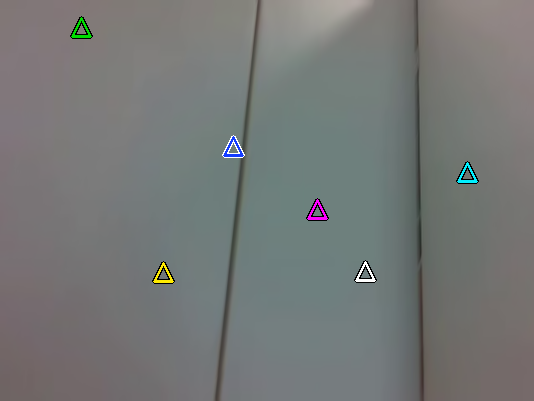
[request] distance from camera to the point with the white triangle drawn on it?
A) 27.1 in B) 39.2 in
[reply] A
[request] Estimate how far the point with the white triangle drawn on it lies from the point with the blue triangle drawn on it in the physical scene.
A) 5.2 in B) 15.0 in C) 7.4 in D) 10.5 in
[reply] D
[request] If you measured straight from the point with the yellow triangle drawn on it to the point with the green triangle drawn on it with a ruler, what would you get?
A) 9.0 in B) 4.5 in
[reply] A
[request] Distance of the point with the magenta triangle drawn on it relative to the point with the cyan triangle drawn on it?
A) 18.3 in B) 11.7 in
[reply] B
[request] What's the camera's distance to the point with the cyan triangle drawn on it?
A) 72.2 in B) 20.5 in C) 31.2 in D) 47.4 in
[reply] C
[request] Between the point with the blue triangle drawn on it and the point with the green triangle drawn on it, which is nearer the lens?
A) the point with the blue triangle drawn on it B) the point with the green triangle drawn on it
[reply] B
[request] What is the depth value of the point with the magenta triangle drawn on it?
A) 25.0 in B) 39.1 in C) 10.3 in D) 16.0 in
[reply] A
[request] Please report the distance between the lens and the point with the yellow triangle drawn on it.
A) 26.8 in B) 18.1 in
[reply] B
